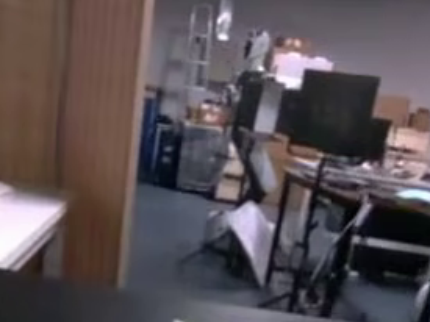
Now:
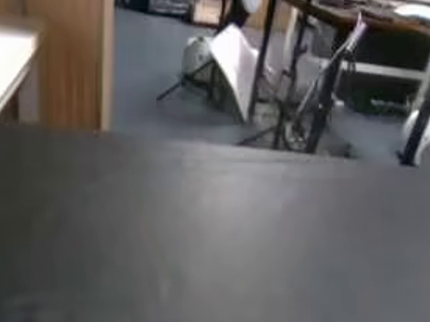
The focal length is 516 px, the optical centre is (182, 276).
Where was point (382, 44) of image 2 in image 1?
[390, 222]
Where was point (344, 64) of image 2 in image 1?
[356, 239]
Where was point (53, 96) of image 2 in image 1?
[77, 256]
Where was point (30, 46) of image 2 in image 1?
[58, 211]
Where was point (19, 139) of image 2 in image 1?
[36, 291]
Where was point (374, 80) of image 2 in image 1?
[386, 254]
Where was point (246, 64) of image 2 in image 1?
[262, 236]
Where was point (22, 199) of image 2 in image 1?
out of view
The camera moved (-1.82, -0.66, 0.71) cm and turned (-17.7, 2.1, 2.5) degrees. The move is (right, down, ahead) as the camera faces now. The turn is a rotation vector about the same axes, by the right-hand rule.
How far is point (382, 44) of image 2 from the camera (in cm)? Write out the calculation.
Same point in image 1: (390, 222)
Lens distortion: small
With the camera's turn undone = (390, 222) rotated by (17.7, -2.1, -2.5) degrees = (379, 42)
Parallax in x = 379 - 382 = -3 px, too small to triangulate
Depth by eye: about 356.2 cm
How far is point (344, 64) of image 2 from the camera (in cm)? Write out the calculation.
Same point in image 1: (356, 239)
Lens distortion: small
With the camera's turn undone = (356, 239) rotated by (17.7, -2.1, -2.5) degrees = (342, 63)
Parallax in x = 342 - 344 = -2 px, too small to triangulate
Depth by eye: about 365.0 cm
